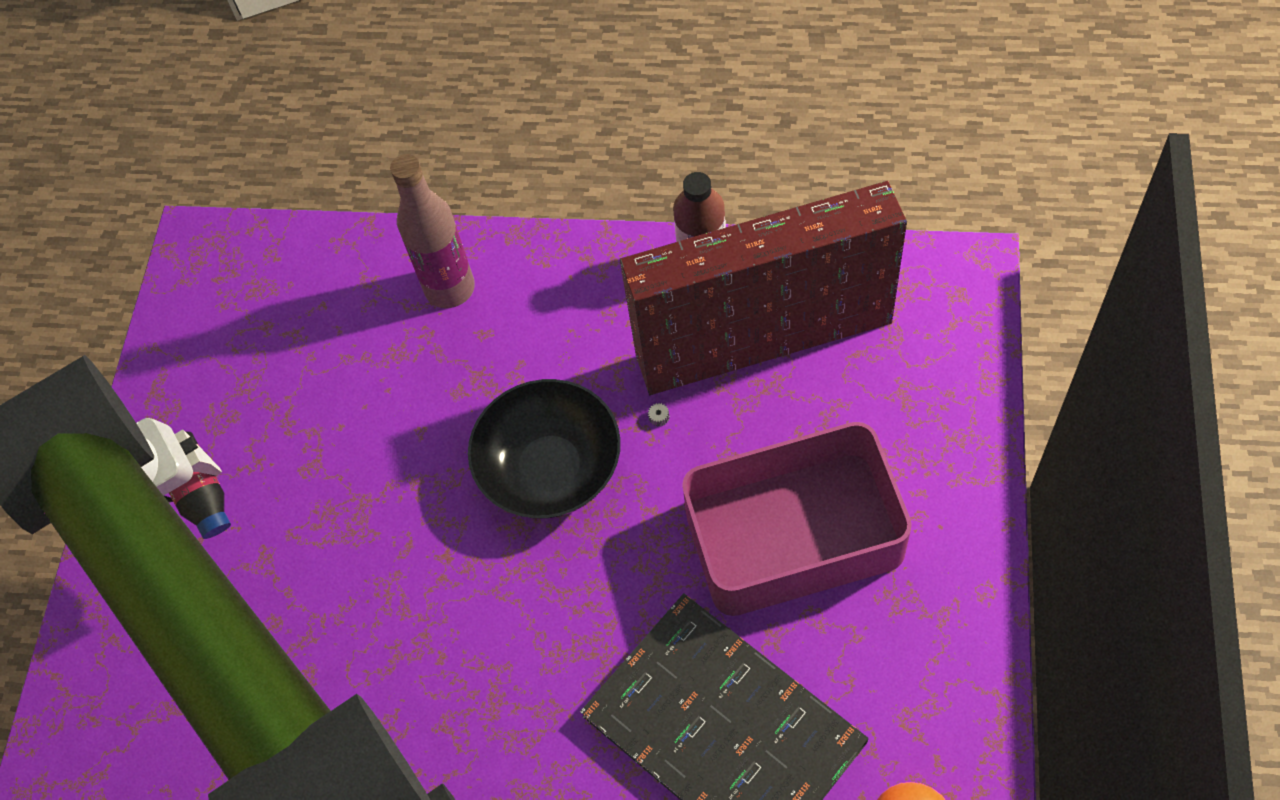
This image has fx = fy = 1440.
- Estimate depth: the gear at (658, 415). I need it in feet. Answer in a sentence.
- Seen from the camera, the gear at (658, 415) lies at a depth of 5.1 ft.
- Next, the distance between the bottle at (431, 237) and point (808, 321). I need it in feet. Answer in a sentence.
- The distance from the bottle at (431, 237) to point (808, 321) is 1.4 ft.
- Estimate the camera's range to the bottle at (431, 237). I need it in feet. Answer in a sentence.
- The bottle at (431, 237) lies at roughly 5.0 ft from the camera.
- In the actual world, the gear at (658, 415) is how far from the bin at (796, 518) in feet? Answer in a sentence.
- As the crow flies, the gear at (658, 415) to the bin at (796, 518) is 0.6 ft.
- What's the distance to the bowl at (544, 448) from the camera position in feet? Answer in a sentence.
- In camera coordinates, the bowl at (544, 448) has a depth of 5.1 ft.
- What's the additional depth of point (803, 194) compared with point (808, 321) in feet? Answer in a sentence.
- The distance from the camera to point (803, 194) minus the distance to point (808, 321) comes out to 3.3 ft.
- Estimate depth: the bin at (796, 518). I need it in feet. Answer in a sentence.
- Along the camera's viewing axis, the bin at (796, 518) is 4.9 ft out.
